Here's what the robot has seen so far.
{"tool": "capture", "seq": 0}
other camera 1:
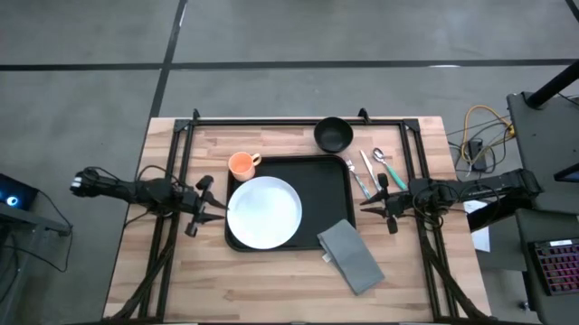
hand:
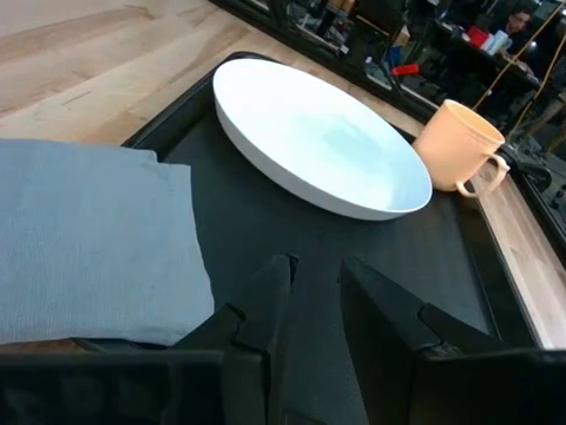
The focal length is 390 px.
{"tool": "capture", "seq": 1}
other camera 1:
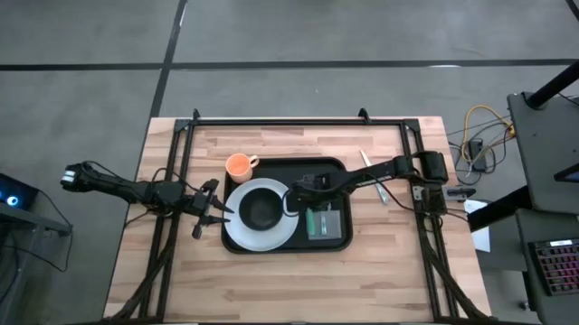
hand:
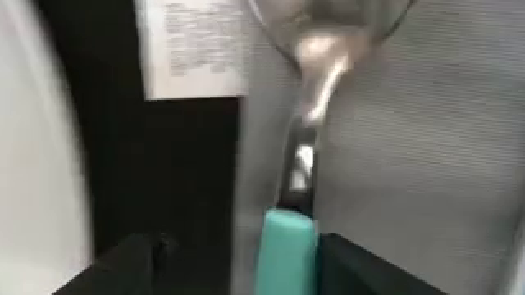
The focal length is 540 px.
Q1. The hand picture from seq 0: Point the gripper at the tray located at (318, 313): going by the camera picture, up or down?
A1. down

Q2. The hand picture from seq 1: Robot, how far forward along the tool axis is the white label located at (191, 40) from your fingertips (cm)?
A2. 1.9 cm

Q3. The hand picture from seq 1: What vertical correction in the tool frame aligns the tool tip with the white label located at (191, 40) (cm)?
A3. 4.3 cm up

